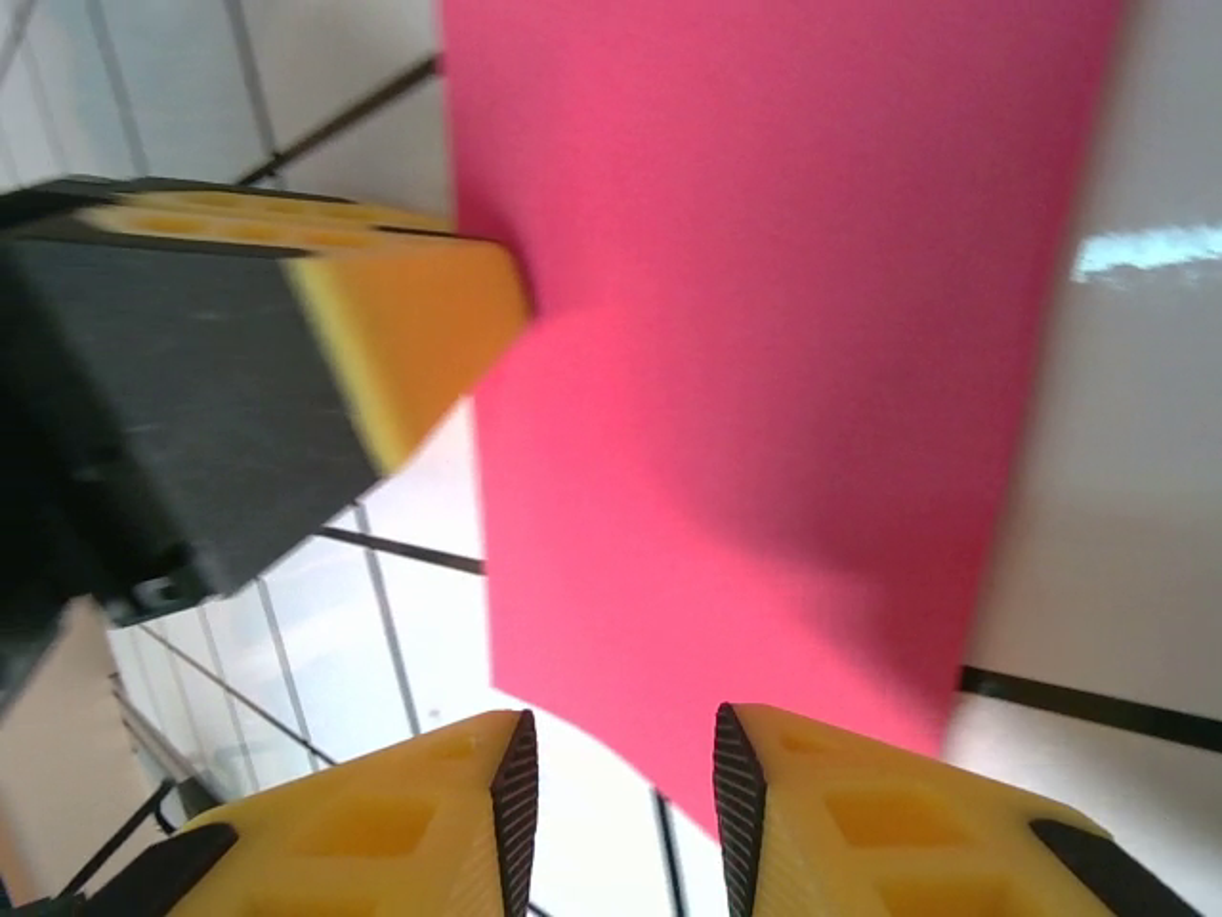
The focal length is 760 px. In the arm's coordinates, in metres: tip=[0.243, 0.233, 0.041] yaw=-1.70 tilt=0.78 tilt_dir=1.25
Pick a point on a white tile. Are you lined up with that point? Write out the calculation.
White tile: at (1152, 791)
Going straight down, the gripper lands at: (780, 635)
Gap right in the picture ≈ 0.049 m
Gap up in the picture ≈ -0.002 m
Picture right, in the arm's axes = (cos(yaw), sin(yaw)) = (cos(-1.70), sin(-1.70)) = (-0.129, -0.992)
Picture up, in the arm's axes = (-sin(yaw), cos(yaw)) = (0.992, -0.129)
Move = gap right * picture right + gap up * picture up = 0.049 * (-0.129, -0.992) + (-0.002) * (0.992, -0.129) = (-0.008, -0.048) m
New position = tip + move = (0.243, 0.233) + (-0.008, -0.048) = (0.235, 0.185) m
Distance to move = sqrt((-0.008)^2 + (-0.048)^2) = 0.049 m
Lined up (within 0.02 m)? 0.049 >= 0.02, so no
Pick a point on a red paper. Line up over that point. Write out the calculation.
Red paper: at (778, 214)
Going straight down, the gripper lands at: (780, 635)
Gap right in the picture ≈ -0.003 m
Gap up in the picture ≈ 0.061 m
Picture right, in the arm's axes = (cos(yaw), sin(yaw)) = (cos(-1.70), sin(-1.70)) = (-0.129, -0.992)
Picture up, in the arm's axes = (-sin(yaw), cos(yaw)) = (0.992, -0.129)
Move = gap right * picture right + gap up * picture up = -0.003 * (-0.129, -0.992) + 0.061 * (0.992, -0.129) = (0.061, -0.005) m
New position = tip + move = (0.243, 0.233) + (0.061, -0.005) = (0.304, 0.228) m
Distance to move = sqrt(0.061^2 + (-0.005)^2) = 0.061 m
Lined up already (within 0.02 m)? 0.061 >= 0.02, so no
